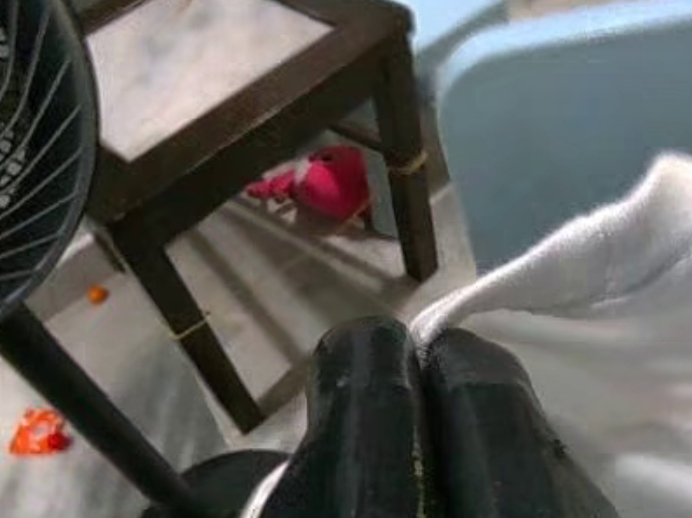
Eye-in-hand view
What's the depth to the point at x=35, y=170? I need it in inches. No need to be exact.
14 in
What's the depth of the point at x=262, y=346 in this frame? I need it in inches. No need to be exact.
43 in
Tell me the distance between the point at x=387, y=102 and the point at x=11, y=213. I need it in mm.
565 mm
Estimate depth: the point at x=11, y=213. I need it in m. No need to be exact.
0.36 m
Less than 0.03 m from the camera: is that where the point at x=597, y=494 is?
no
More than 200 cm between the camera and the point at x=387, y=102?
no
